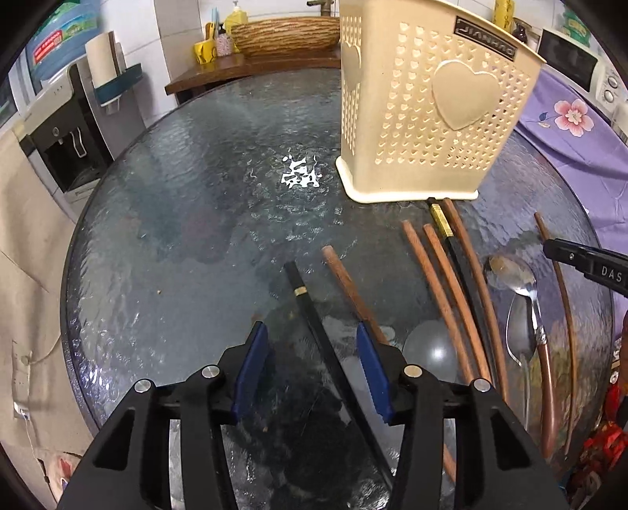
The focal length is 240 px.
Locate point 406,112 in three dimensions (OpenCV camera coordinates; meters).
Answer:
(0.054, -0.089, 0.114)

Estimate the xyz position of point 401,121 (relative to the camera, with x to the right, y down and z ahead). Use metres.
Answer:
(0.053, -0.086, 0.120)

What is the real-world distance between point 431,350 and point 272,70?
2.515ft

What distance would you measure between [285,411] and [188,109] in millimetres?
455

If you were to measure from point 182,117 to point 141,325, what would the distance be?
347 millimetres

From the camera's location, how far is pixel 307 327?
133 millimetres

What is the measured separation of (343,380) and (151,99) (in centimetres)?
99.0

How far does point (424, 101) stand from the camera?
0.105 m

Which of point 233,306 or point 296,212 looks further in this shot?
point 296,212

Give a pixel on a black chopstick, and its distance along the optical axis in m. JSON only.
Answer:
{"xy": [302, 292], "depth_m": 0.143}

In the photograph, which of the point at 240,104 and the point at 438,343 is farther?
the point at 240,104

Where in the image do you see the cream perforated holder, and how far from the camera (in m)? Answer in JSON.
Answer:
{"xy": [423, 109], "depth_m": 0.111}

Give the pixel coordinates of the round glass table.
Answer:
[177, 235]

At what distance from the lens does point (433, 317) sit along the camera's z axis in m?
0.133

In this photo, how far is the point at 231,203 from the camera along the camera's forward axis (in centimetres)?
18.4

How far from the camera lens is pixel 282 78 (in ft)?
1.250

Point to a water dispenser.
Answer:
[58, 130]

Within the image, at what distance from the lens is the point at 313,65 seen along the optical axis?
523 mm

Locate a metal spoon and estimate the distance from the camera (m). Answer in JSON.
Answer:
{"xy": [513, 275], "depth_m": 0.132}

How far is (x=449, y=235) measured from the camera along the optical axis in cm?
15.6

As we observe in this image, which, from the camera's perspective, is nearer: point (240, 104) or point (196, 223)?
point (196, 223)

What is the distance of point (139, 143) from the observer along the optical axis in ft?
0.875

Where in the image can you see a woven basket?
(286, 35)
